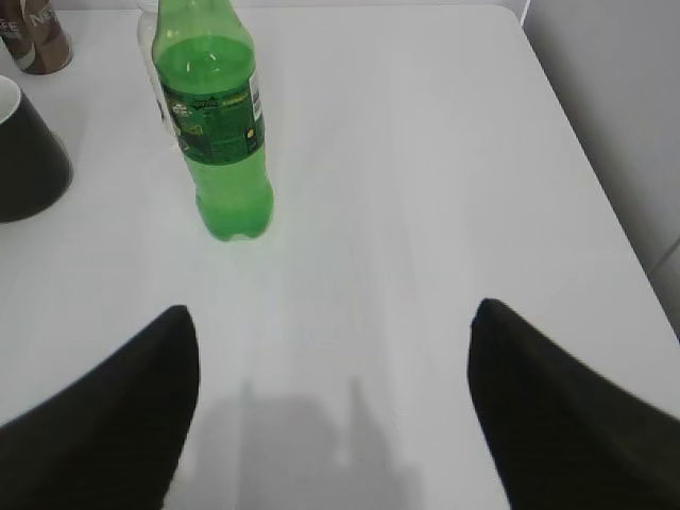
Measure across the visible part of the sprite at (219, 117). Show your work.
Physical span: about 5.6 cm
Opposite edges: (168, 124), (261, 112)
Span in pixels = sqrt((261 - 168)^2 + (124 - 112)^2) = 94 px
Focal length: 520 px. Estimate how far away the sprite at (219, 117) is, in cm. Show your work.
Depth = focal length * physical span / span in pixels = 520 * 5.6 / 94 = 31.0 cm
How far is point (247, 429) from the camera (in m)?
0.327
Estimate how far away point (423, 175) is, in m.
0.462
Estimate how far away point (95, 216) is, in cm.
43.6
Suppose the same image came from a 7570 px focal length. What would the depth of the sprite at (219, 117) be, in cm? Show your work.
Depth = focal length * physical span / span in pixels = 7570 * 5.6 / 94 = 451.0 cm
